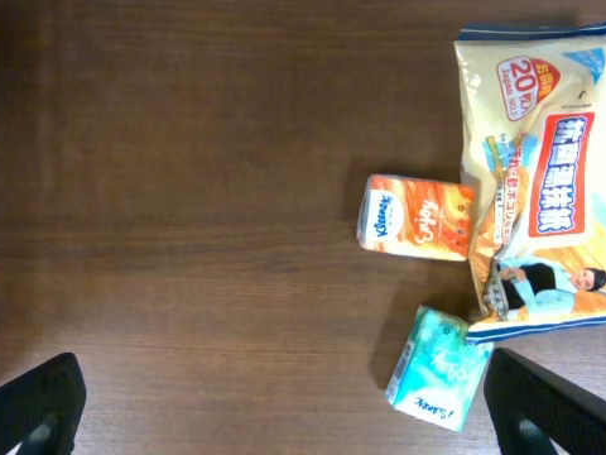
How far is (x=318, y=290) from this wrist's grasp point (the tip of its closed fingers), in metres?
0.222

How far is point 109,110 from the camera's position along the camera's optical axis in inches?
12.39

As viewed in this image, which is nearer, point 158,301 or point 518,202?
point 518,202

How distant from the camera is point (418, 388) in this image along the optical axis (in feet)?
0.950

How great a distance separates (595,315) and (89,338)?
372 millimetres

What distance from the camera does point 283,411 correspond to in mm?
314

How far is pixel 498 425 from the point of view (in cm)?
9.3

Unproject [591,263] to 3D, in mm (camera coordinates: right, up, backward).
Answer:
(203, -26, -295)

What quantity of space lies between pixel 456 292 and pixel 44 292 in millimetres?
319

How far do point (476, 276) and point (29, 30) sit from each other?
38.8 centimetres

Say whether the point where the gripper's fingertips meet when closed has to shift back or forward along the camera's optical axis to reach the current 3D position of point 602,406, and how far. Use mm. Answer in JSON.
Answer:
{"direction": "back", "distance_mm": 27}

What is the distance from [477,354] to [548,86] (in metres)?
0.183

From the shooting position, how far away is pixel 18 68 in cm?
31.3

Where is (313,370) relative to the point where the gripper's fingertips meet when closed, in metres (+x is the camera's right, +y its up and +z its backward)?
(0.013, -0.076, -0.220)

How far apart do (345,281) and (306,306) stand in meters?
0.036

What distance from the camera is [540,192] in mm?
285

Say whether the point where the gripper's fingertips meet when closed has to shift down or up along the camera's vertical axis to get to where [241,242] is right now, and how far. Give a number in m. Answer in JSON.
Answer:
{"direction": "up", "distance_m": 0.023}

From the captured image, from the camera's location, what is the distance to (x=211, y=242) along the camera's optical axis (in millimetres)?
315

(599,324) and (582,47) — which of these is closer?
(582,47)

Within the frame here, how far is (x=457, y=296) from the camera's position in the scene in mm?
319

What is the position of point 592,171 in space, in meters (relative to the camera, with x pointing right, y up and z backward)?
(0.200, 0.039, -0.289)

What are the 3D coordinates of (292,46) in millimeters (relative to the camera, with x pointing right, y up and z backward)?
(-9, 141, -319)

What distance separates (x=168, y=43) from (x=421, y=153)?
0.706 ft

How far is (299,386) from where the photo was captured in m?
0.314
